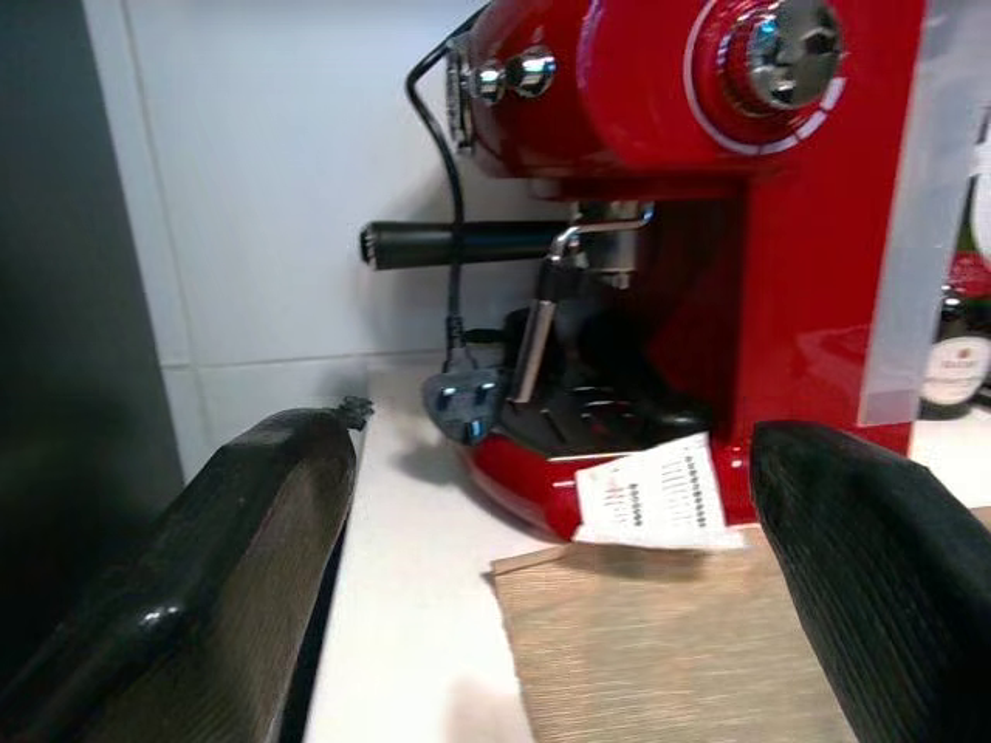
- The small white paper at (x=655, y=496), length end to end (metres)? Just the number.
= 0.070
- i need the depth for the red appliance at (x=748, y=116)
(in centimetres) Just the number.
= 26.0
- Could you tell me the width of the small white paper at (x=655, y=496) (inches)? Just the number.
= 1.9
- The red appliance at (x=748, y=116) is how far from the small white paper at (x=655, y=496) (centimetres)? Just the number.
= 17.4
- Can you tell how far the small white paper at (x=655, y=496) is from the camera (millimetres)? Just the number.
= 305
